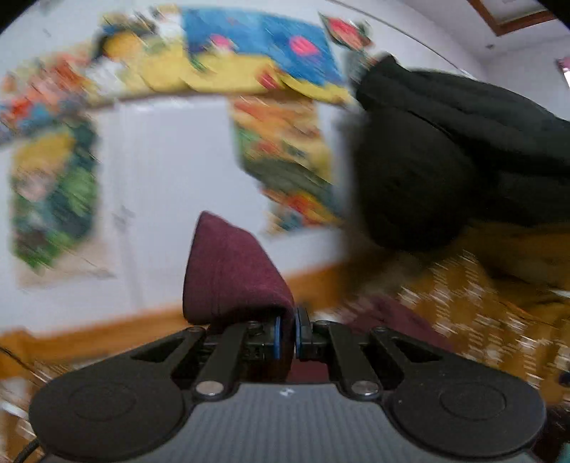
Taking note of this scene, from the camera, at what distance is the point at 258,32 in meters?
0.612

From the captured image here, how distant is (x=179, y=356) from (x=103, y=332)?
0.472 meters

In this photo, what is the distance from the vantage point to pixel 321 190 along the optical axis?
2.303ft

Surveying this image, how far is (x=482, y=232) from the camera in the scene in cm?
52.5

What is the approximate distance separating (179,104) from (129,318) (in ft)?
1.622

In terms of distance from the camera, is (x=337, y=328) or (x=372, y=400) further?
(x=337, y=328)

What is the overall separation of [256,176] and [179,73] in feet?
1.126

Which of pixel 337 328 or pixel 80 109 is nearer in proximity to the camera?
pixel 337 328

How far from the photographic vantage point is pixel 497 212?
0.441 metres

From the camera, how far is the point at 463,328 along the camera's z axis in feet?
1.256

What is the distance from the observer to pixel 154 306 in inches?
19.94

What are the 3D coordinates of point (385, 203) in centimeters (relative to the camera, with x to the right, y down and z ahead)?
(17.4, -7.6, 44.3)

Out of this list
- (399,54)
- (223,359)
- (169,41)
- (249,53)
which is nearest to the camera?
(223,359)

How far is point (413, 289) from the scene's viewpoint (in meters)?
0.495

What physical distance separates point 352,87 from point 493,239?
658 millimetres

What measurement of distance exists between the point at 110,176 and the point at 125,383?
0.567m

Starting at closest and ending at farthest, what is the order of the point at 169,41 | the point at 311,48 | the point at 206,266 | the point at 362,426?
the point at 362,426, the point at 206,266, the point at 169,41, the point at 311,48

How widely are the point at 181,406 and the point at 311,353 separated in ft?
0.180

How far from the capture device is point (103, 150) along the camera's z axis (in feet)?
1.492

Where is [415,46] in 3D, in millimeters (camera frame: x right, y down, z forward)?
(706, -1108, 1009)

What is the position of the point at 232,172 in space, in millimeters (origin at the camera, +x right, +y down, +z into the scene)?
(-128, -174, 595)

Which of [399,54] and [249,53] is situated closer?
[249,53]

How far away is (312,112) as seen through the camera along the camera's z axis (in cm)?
69.7
